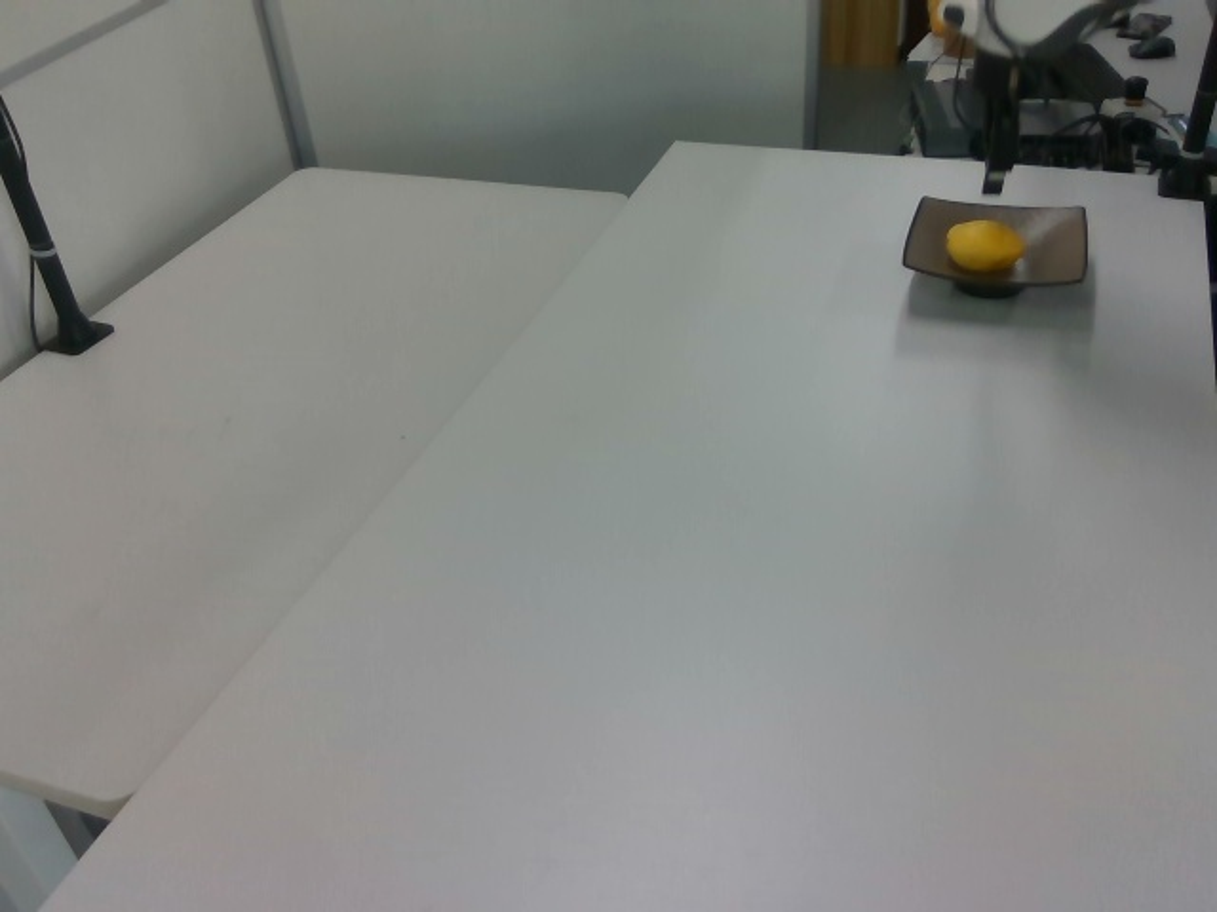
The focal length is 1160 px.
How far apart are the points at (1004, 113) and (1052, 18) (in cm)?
22.3
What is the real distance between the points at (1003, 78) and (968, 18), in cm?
7.5
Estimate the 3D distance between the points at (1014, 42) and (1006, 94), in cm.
16.8
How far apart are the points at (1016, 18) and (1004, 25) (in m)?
0.02
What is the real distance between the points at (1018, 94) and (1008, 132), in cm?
4.3
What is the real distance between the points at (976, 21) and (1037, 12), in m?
0.18
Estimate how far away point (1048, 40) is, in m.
1.08
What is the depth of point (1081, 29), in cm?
106.5
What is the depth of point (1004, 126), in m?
1.27
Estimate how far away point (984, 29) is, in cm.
123.1
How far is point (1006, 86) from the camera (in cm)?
126.2
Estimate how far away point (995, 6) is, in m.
1.10
